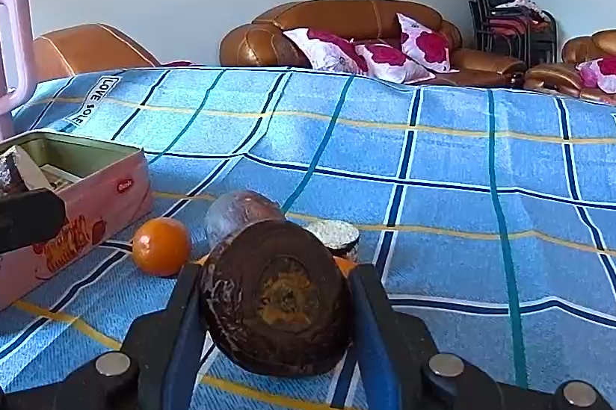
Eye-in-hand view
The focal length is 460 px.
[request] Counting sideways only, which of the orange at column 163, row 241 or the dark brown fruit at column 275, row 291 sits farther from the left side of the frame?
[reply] the dark brown fruit
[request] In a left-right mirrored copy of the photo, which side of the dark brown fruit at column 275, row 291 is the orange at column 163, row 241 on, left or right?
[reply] right
